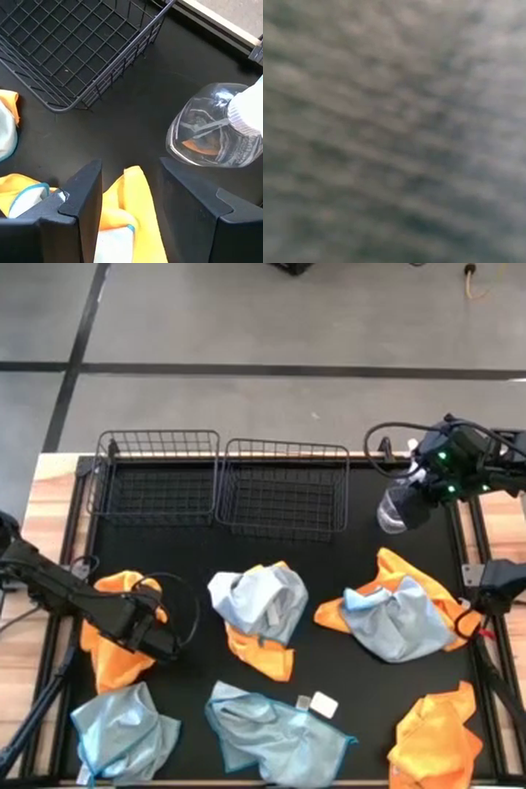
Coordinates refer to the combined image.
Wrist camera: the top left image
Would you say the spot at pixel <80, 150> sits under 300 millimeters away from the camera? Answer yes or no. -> no
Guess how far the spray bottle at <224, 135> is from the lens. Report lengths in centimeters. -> 20.3 centimeters
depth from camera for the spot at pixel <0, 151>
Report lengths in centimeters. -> 36.3 centimeters
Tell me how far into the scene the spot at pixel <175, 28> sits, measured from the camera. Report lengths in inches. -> 15.6 inches
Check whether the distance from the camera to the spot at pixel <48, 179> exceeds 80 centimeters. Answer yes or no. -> no
